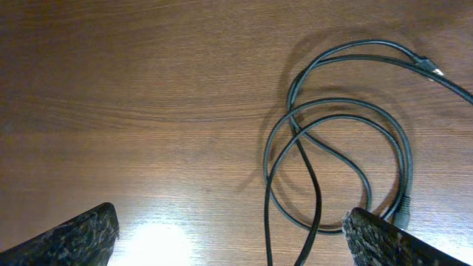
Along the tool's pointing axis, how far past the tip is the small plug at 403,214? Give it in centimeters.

Approx. 13.9 centimeters.

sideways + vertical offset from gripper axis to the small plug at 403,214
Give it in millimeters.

196 millimeters to the right; 137 millimeters down.

